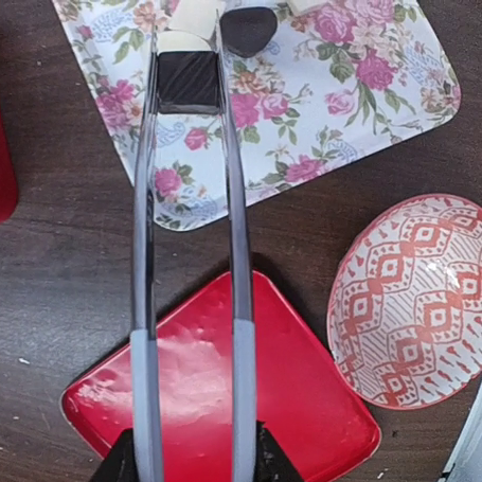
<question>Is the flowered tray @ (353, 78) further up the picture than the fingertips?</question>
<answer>Yes.</answer>
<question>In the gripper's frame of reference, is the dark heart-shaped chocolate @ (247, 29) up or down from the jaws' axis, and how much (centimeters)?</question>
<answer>Up by 13.2 centimeters.</answer>
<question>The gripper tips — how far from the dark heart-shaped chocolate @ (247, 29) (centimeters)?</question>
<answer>About 19.9 centimeters.</answer>
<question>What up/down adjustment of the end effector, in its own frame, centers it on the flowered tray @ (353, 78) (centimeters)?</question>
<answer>Up by 10.9 centimeters.</answer>
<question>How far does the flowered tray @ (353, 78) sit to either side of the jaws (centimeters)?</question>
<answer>Right by 9.7 centimeters.</answer>
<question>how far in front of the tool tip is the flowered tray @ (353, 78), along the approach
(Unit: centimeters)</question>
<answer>About 15.0 centimeters.</answer>
